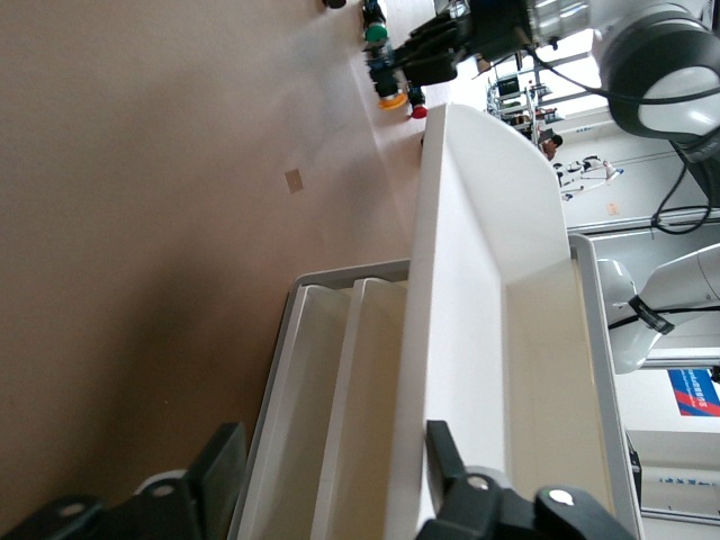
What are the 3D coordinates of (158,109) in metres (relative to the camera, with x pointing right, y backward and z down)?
(-0.156, -0.328, -0.125)

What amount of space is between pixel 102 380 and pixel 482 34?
0.488 m

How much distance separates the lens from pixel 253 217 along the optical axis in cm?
41.6

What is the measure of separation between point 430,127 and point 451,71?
0.982ft

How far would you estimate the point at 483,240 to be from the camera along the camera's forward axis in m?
0.342

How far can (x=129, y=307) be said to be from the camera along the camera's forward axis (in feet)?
0.953

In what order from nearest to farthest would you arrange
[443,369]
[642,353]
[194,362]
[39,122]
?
[443,369]
[39,122]
[194,362]
[642,353]

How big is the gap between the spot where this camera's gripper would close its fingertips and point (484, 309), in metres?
0.182

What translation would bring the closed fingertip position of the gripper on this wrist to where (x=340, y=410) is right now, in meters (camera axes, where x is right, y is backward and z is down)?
(-0.009, -0.190, 0.048)

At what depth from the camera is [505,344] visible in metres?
0.340

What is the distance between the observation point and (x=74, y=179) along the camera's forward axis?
0.266 meters

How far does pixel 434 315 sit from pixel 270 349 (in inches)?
10.37

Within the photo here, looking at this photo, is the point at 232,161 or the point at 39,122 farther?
the point at 232,161

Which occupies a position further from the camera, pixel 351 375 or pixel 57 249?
pixel 351 375

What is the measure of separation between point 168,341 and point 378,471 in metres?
0.191

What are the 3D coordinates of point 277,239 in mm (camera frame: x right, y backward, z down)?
(-89, -449, -37)

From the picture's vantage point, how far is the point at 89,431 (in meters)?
0.257

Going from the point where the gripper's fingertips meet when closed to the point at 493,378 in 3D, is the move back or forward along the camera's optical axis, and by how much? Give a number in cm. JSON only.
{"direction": "forward", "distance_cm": 14.0}

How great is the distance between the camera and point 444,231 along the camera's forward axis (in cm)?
23.5

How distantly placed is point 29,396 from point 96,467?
60 mm

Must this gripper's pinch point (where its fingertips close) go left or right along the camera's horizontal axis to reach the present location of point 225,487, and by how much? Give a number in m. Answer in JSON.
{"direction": "left", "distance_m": 0.034}

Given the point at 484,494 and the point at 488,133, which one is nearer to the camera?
the point at 484,494

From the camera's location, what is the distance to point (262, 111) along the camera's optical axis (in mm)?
448

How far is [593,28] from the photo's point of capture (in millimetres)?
451

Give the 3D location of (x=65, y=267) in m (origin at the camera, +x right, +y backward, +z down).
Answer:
(-0.176, -0.255, -0.005)

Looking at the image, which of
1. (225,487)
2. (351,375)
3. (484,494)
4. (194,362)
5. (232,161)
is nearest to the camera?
(484,494)
